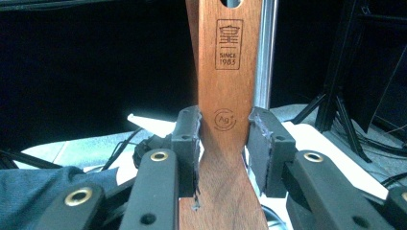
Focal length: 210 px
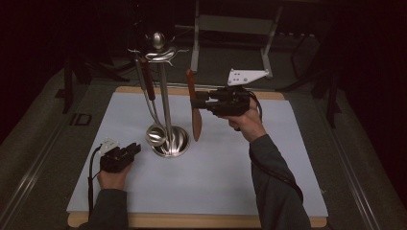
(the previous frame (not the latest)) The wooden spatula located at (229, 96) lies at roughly 91 millimetres from the camera.
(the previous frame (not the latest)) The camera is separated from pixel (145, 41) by 1113 millimetres.
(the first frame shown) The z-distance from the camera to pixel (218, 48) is 85 millimetres.
